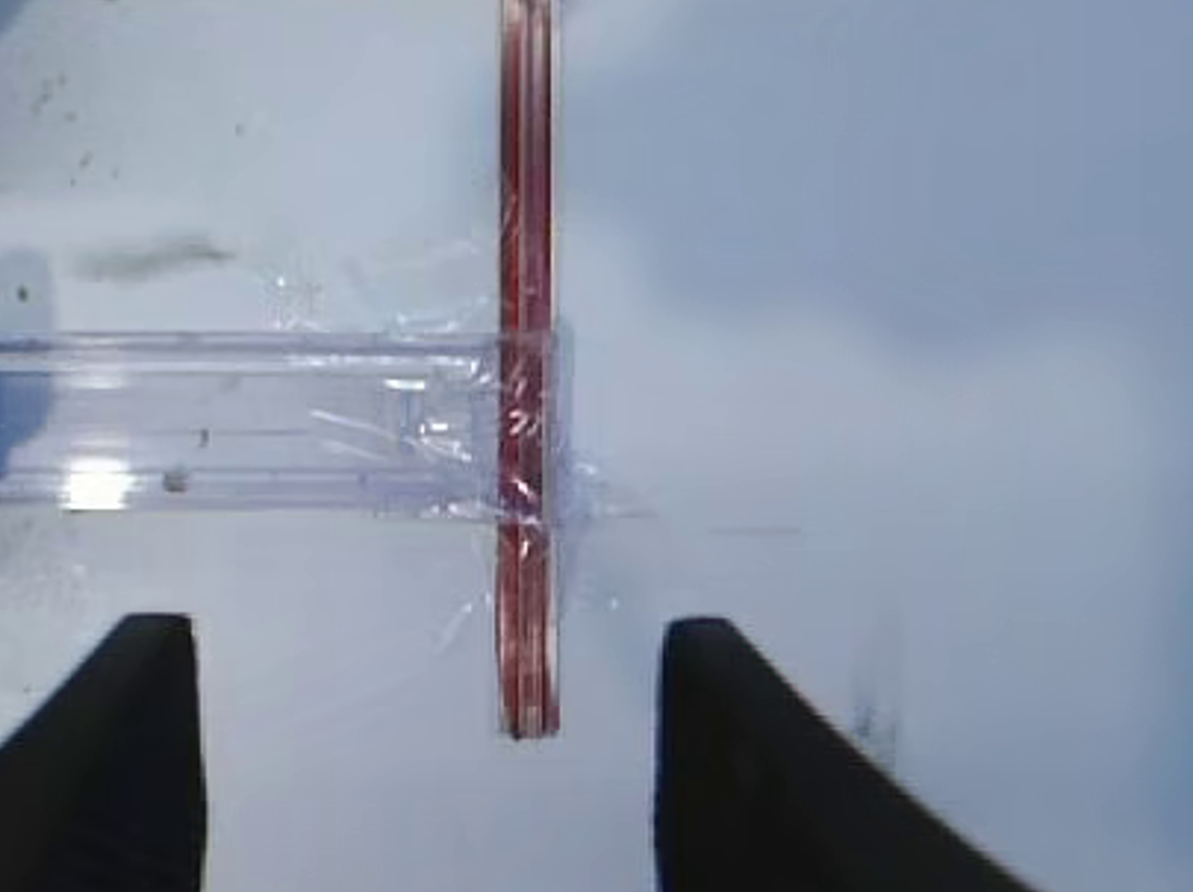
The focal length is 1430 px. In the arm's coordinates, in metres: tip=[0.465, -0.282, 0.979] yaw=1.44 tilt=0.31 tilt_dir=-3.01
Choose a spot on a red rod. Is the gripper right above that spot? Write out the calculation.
Red rod: at (525, 554)
Going straight down, the gripper lands at: (496, 431)
Gap right in the image ~ 0.006 m
Gap up in the image ~ -0.025 m
Image right, in the arm's axes = (cos(yaw), sin(yaw)) = (cos(1.44), sin(1.44)) = (0.130, 0.991)
Image up, in the arm's axes = (-sin(yaw), cos(yaw)) = (-0.991, 0.130)
Move = gap right * image right + gap up * image up = 0.006 * (0.130, 0.991) + (-0.025) * (-0.991, 0.130) = (0.026, 0.003) m
New position = tip + move = (0.465, -0.282) + (0.026, 0.003) = (0.491, -0.279) m
Distance to move = sqrt(0.026**2 + 0.003**2) = 0.026 m
Lined up (within 0.02 m)? 0.026 >= 0.02, so no
